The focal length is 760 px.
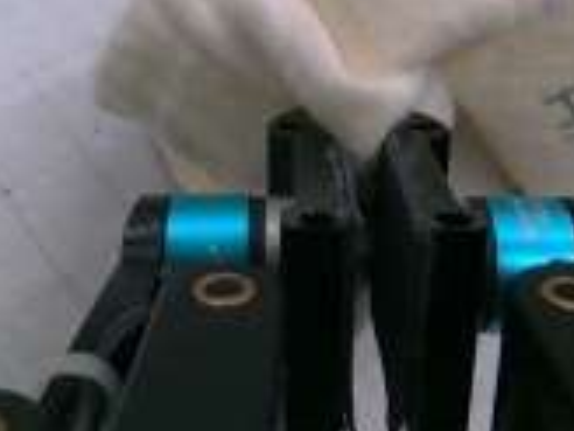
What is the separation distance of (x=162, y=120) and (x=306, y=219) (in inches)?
2.33

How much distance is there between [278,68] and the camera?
10.3 cm

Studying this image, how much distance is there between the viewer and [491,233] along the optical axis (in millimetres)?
83

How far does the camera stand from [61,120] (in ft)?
0.568

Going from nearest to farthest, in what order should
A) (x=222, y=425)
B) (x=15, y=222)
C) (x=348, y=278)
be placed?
(x=222, y=425) → (x=348, y=278) → (x=15, y=222)

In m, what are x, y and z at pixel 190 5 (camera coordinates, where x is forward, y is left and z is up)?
(0.108, 0.014, 0.031)

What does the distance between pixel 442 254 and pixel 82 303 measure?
9.9 centimetres

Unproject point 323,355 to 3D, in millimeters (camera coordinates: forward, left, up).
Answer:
(85, -4, -15)

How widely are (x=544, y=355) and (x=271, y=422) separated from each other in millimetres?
25

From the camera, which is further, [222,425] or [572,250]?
[572,250]

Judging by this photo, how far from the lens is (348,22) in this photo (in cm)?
10.1

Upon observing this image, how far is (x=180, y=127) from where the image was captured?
0.434 ft

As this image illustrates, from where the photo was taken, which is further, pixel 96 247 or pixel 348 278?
pixel 96 247

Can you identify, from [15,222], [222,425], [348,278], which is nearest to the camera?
[222,425]

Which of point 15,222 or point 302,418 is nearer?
point 302,418

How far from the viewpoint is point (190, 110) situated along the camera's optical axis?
0.127 meters

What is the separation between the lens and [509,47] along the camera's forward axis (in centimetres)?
12.1

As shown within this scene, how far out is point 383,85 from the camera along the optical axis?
9.9 cm

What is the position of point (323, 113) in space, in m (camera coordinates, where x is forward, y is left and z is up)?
(0.100, -0.005, 0.014)

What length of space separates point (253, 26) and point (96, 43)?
94 millimetres

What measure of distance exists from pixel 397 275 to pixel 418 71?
1.28 inches

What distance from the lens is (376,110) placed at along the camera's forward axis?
0.098 m
